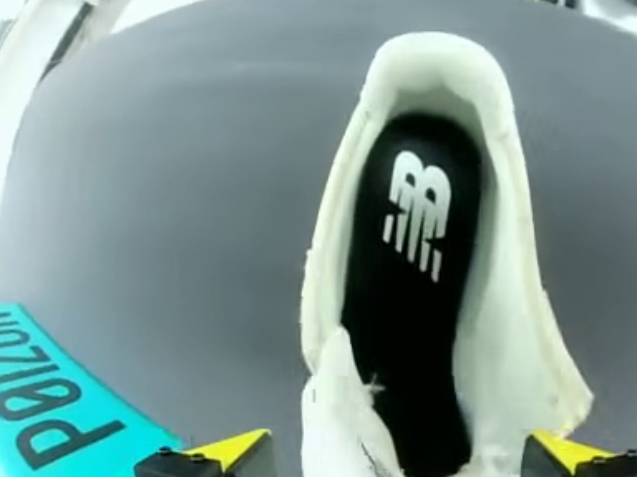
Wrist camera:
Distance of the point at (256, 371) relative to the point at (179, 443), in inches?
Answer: 4.2 inches
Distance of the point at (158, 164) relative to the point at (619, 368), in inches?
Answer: 14.8 inches
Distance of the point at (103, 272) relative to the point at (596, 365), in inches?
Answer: 15.7 inches
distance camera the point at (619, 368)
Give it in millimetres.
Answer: 144 millimetres
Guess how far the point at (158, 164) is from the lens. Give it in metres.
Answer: 0.278 metres
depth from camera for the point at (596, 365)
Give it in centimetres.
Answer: 15.0 centimetres
